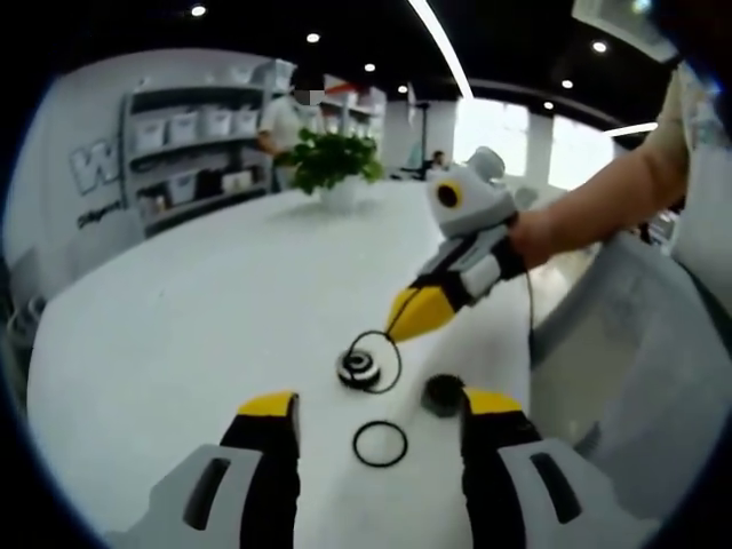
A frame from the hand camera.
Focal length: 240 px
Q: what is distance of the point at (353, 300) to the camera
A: approximately 35 centimetres
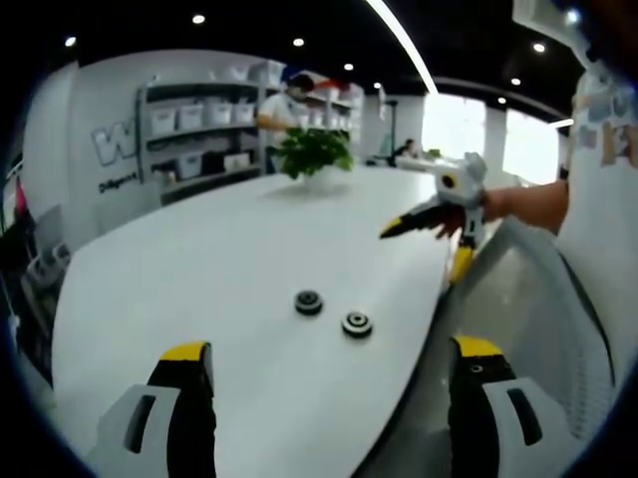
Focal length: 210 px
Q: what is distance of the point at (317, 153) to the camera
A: approximately 81 centimetres
